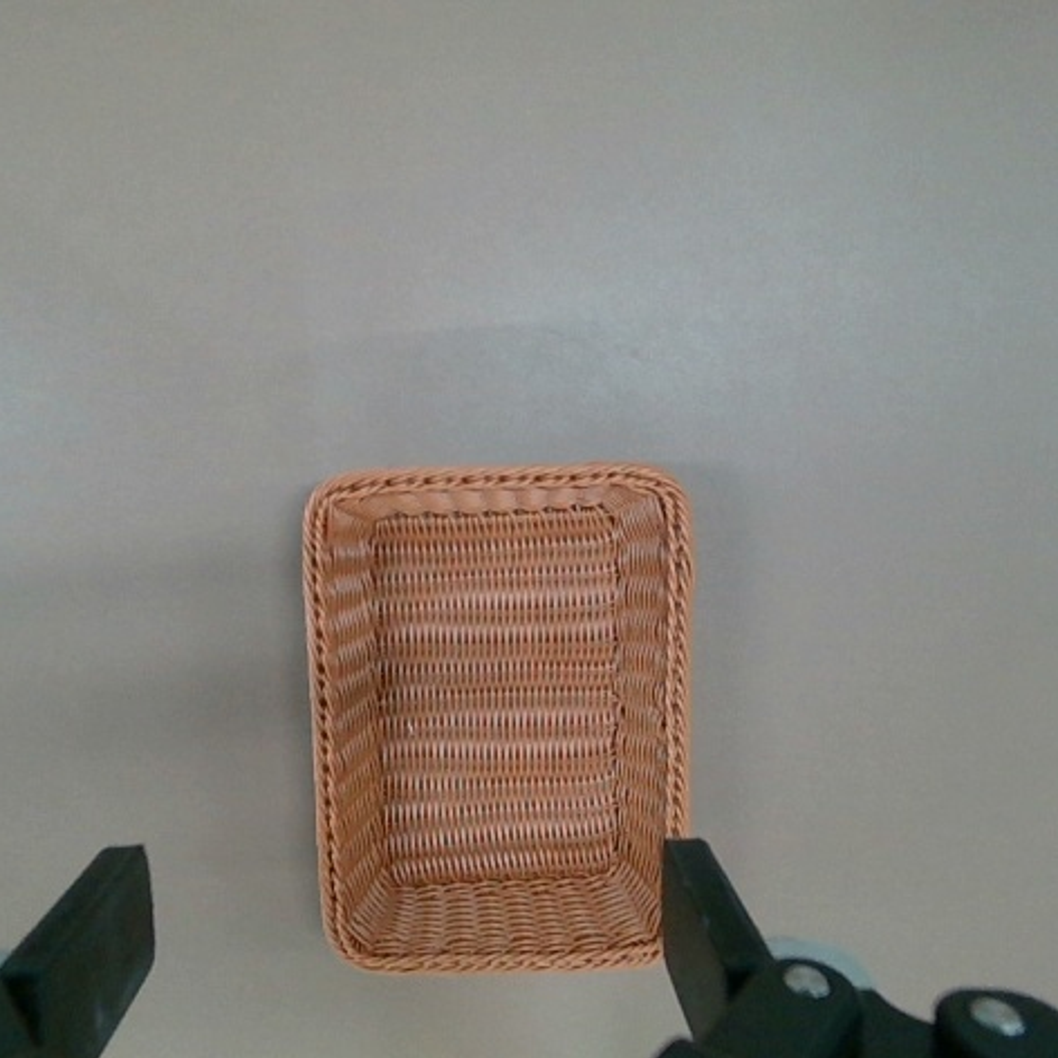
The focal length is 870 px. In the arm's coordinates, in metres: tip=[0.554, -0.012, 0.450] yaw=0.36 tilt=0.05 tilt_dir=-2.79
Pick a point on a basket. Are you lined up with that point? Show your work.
Basket: pixel (496, 610)
Where the gripper would land: (475, 555)
Offset right in the image ≈ 0.014 m
Offset up in the image ≈ -0.039 m
Image right, in the arm's axes = (cos(yaw), sin(yaw)) = (cos(0.36), sin(0.36)) = (0.936, 0.352)
Image up, in the arm's axes = (-sin(yaw), cos(yaw)) = (-0.352, 0.936)
Move = offset right × image right + offset up × image up = 0.014 × (0.936, 0.352) + (-0.039) × (-0.352, 0.936) = (0.027, -0.032) m
Target = tip + move = (0.554, -0.012) + (0.027, -0.032) = (0.581, -0.044) m
Distance to move = √(0.027² + (-0.032)²) = 0.042 m
Lined up (within 0.02 m)? 0.042 ≥ 0.02, so no
